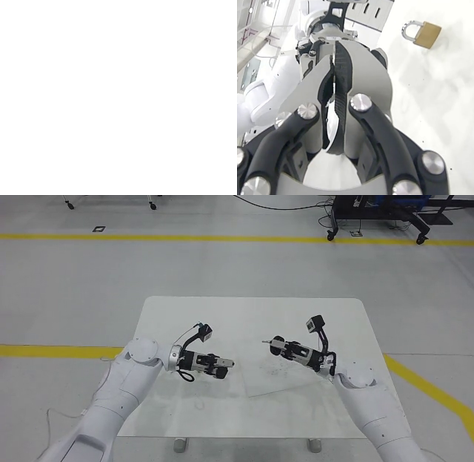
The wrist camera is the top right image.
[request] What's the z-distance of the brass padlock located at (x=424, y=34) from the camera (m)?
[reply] Close to 0.369 m.
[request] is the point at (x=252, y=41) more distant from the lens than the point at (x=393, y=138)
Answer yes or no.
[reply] yes
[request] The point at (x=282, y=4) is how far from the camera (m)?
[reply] 5.734 m, roughly.
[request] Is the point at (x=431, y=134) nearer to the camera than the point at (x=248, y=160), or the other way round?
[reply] The point at (x=248, y=160), by the look of it.
